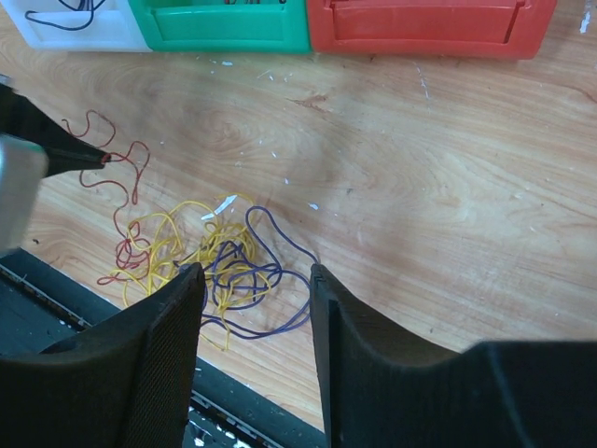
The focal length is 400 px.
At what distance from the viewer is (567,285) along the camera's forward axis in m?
0.229

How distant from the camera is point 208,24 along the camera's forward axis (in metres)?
0.252

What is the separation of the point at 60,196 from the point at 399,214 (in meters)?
0.288

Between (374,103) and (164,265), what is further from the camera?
(164,265)

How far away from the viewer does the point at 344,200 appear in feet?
0.873

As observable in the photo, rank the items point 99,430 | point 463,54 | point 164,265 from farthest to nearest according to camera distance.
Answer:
point 164,265 → point 463,54 → point 99,430

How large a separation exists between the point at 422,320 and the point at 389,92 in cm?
14.4

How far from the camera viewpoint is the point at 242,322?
0.942 ft

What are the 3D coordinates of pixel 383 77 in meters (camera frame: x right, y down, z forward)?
(0.054, -0.094, 0.259)

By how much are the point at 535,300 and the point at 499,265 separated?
0.026 m

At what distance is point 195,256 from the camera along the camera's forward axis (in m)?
0.298

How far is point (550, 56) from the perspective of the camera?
23.2 cm

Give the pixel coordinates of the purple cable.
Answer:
(241, 257)

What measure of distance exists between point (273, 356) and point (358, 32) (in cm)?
21.3

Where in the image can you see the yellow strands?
(163, 243)

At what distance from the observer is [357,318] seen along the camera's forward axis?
9.3 centimetres

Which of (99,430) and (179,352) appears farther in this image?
(179,352)

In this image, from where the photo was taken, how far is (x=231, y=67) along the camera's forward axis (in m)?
0.291

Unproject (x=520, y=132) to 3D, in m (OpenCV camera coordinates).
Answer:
(0.127, -0.053, 0.236)
